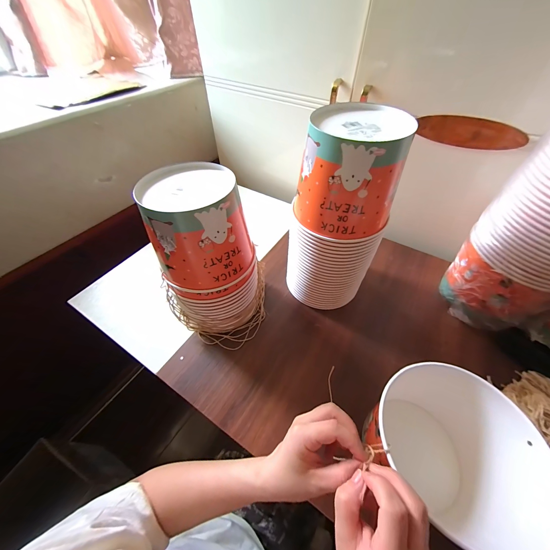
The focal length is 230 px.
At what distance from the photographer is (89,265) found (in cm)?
76.0

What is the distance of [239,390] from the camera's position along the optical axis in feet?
1.301

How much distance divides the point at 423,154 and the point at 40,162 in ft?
3.483

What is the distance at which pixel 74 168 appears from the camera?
0.668 metres

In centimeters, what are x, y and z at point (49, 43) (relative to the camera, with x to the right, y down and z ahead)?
(-91.2, -93.5, 94.3)

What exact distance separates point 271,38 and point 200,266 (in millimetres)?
812

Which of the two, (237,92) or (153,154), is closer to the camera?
(237,92)

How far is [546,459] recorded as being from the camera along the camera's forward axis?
237 mm

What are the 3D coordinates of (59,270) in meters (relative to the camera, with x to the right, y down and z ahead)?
(-0.628, -0.013, 0.680)

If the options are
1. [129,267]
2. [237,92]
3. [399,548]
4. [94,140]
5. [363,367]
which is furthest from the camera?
[237,92]

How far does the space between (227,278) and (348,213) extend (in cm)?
20.1

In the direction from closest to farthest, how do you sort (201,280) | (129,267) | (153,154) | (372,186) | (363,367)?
(372,186) < (201,280) < (363,367) < (129,267) < (153,154)

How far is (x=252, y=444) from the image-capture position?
347 mm

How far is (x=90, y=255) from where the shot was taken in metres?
0.751

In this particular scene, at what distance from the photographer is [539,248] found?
335 mm

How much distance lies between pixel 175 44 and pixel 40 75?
2.092ft

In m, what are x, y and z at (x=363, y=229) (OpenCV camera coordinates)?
(0.129, -0.067, 0.340)

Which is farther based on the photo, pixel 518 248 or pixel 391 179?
pixel 518 248

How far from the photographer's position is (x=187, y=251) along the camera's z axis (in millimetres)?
312

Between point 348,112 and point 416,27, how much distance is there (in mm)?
370

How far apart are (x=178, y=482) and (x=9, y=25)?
1.718 metres

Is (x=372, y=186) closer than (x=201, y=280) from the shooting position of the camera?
Yes

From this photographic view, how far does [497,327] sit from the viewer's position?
1.508ft
